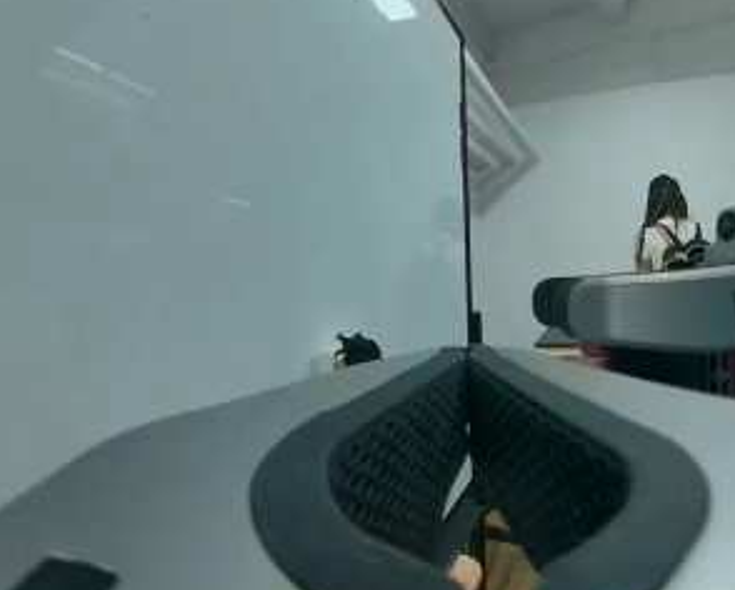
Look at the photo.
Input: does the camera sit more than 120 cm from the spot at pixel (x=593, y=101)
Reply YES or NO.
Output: YES
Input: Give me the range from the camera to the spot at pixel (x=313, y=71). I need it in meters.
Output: 0.328 m
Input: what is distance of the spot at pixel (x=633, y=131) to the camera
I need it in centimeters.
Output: 230.5 cm
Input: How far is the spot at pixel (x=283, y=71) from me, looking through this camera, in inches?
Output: 11.7 in
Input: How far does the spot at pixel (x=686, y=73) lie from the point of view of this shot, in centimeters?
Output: 198.0 cm
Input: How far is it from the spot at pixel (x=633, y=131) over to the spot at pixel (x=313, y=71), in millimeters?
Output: 3105 mm
